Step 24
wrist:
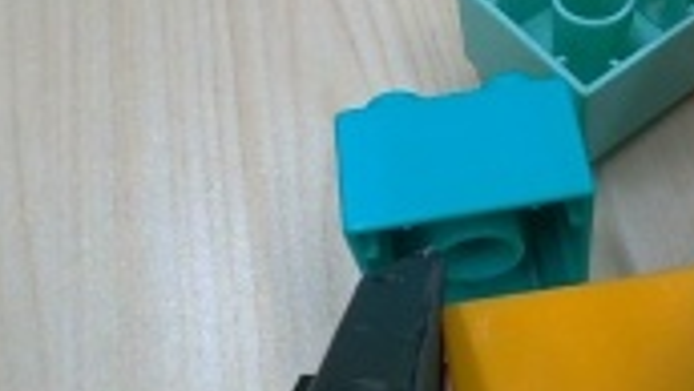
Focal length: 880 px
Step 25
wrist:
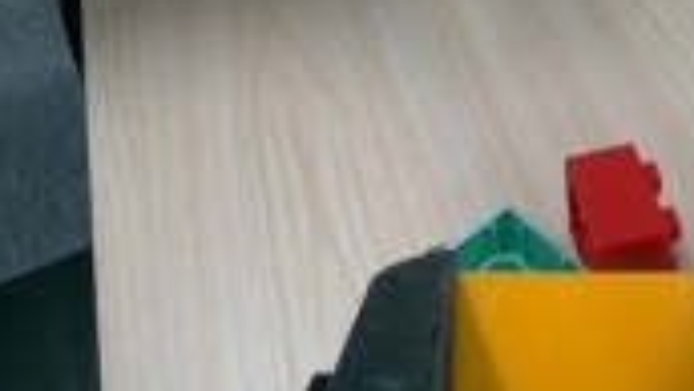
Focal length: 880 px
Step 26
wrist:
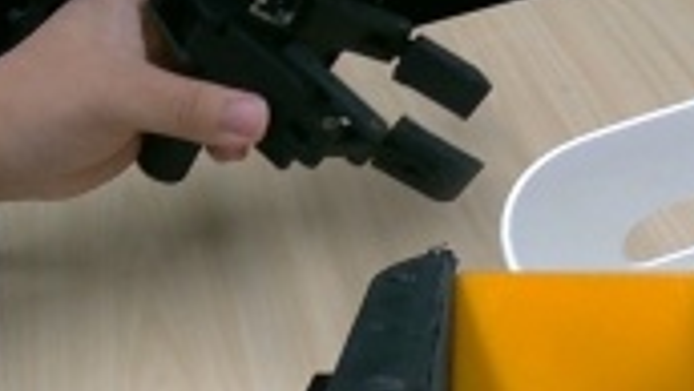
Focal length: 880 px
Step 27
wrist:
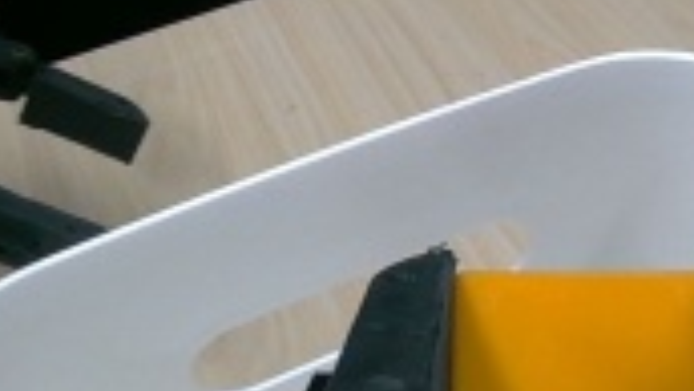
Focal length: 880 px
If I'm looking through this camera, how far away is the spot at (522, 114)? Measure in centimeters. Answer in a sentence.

The distance from the camera to the spot at (522, 114) is 18.1 centimetres.

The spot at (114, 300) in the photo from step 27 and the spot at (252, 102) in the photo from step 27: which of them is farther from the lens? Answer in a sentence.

Measured from the camera, the farther of the spot at (114, 300) in the photo from step 27 and the spot at (252, 102) in the photo from step 27 is the spot at (252, 102) in the photo from step 27.

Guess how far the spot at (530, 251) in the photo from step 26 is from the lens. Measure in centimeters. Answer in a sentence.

The spot at (530, 251) in the photo from step 26 lies at roughly 22.4 centimetres from the camera.

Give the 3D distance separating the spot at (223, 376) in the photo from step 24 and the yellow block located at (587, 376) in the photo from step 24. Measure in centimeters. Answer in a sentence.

A straight line from the spot at (223, 376) in the photo from step 24 to the yellow block located at (587, 376) in the photo from step 24 would be 6.8 centimetres long.

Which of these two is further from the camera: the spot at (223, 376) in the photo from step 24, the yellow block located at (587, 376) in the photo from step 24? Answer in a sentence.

Ranking the spot at (223, 376) in the photo from step 24 and the yellow block located at (587, 376) in the photo from step 24 by depth, the farther comes out as the spot at (223, 376) in the photo from step 24.

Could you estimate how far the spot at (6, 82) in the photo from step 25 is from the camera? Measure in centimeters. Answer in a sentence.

The z-distance from the camera to the spot at (6, 82) in the photo from step 25 is 139.7 centimetres.

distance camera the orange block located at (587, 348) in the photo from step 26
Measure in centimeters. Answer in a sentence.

From where the picture was taken, the orange block located at (587, 348) in the photo from step 26 is about 9.2 centimetres away.

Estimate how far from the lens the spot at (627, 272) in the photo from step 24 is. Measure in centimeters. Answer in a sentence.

The spot at (627, 272) in the photo from step 24 sits 13.1 centimetres from the camera.

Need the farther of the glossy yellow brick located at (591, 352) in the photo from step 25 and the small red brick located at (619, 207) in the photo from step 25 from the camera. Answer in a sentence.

Of the glossy yellow brick located at (591, 352) in the photo from step 25 and the small red brick located at (619, 207) in the photo from step 25, the more remote from the camera is the small red brick.

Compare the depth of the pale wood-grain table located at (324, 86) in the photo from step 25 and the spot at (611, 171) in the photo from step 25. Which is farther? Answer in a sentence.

Looking at the pale wood-grain table located at (324, 86) in the photo from step 25 and the spot at (611, 171) in the photo from step 25, the one further back is the pale wood-grain table located at (324, 86) in the photo from step 25.

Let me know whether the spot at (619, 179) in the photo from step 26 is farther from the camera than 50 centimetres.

no

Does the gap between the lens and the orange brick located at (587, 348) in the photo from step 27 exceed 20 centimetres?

no

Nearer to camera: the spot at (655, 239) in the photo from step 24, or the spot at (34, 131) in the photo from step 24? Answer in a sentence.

Of the spot at (655, 239) in the photo from step 24 and the spot at (34, 131) in the photo from step 24, the shallower in depth is the spot at (655, 239) in the photo from step 24.

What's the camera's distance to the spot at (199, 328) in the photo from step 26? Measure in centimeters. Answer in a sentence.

In camera coordinates, the spot at (199, 328) in the photo from step 26 has a depth of 39.8 centimetres.

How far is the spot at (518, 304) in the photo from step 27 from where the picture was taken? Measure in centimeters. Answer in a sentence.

From the lens, the spot at (518, 304) in the photo from step 27 is about 9.6 centimetres away.

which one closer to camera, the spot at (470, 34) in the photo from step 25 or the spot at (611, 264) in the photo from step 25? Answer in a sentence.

In the depth comparison of the spot at (470, 34) in the photo from step 25 and the spot at (611, 264) in the photo from step 25, the closer one is the spot at (611, 264) in the photo from step 25.

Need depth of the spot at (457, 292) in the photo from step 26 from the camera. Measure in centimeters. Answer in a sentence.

The camera's distance to the spot at (457, 292) in the photo from step 26 comes out to 9.8 centimetres.

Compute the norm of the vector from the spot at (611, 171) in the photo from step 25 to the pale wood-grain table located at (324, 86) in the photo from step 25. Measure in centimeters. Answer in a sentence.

The vector from the spot at (611, 171) in the photo from step 25 to the pale wood-grain table located at (324, 86) in the photo from step 25 has a length of 12.1 centimetres.

